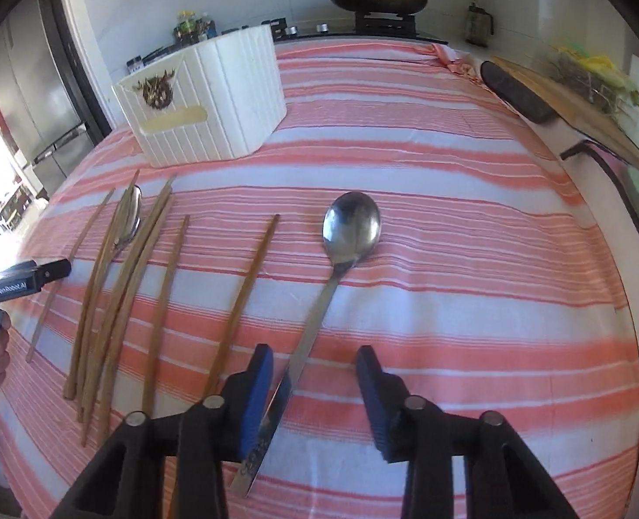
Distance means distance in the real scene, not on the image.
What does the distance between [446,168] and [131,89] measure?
306 mm

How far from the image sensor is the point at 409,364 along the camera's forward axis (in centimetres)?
11.7

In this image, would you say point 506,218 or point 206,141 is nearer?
point 506,218

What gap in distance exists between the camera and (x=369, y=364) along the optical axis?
0.325ft

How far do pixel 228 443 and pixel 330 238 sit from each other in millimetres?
119

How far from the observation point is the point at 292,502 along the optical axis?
3.22 inches

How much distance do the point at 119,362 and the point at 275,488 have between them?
121mm

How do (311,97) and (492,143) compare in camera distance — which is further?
(311,97)

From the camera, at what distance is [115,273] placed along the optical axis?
17.3 centimetres

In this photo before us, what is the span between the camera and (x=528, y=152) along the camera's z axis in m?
0.205

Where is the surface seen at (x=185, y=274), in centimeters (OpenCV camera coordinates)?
(-8.9, 0.9, 16.3)

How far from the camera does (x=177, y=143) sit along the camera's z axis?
0.233m

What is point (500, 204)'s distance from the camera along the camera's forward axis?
6.77 inches

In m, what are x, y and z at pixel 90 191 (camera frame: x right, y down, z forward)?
(-0.336, -0.110, 0.279)

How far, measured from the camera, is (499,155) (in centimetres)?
20.6

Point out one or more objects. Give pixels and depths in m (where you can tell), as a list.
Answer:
- cutting board (579, 104)
- chopsticks (121, 283): 0.163 m
- dark bar (514, 91)

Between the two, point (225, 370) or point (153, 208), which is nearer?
point (225, 370)

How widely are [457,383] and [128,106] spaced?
1.172 feet
